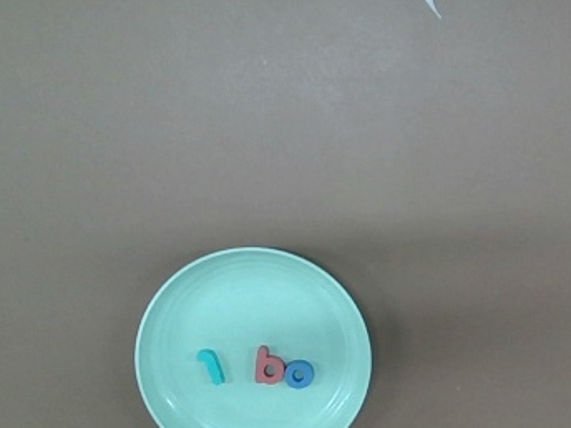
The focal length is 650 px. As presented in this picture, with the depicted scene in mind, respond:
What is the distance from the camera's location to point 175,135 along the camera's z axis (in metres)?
0.558

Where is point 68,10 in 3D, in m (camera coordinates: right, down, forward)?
(-0.175, -0.166, 0.554)

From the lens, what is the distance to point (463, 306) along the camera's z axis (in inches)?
21.72

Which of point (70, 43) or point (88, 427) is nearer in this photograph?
point (70, 43)

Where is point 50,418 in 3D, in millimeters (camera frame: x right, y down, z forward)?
(-205, 182, 596)

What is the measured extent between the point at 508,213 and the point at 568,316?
109 mm

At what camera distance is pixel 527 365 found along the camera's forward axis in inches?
21.74

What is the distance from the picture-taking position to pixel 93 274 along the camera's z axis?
0.578m

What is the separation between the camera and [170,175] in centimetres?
56.2

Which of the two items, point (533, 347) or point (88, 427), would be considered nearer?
point (533, 347)

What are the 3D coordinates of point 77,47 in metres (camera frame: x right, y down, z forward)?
(-0.169, -0.137, 0.557)

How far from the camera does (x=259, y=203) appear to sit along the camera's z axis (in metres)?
0.558

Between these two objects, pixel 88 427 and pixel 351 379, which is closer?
pixel 351 379

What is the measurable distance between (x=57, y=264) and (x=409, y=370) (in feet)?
1.046

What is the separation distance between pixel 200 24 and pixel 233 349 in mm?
276

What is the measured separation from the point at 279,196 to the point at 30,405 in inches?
11.36

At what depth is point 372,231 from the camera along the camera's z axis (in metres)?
0.552

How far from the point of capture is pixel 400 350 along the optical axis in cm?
56.1

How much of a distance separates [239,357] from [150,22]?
292 millimetres

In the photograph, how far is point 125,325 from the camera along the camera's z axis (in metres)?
0.580

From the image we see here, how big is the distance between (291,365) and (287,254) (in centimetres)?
10.3
